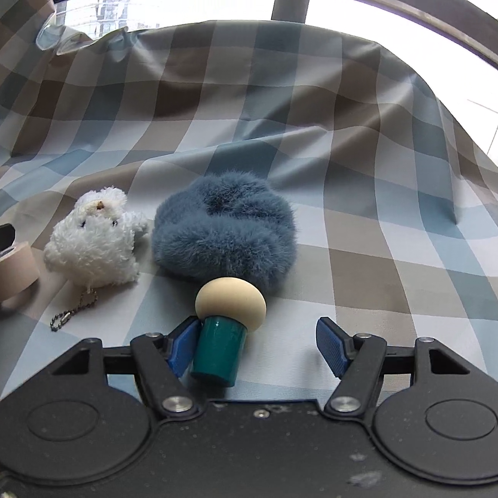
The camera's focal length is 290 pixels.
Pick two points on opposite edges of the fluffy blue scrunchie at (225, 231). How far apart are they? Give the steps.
Physical size ≈ 9.8 cm
Edges: (156, 213), (296, 242)
Apparent size = √((296 − 156)² + (242 − 213)²) = 143 px
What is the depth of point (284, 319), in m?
0.17
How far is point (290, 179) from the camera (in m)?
0.29
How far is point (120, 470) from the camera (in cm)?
3.8
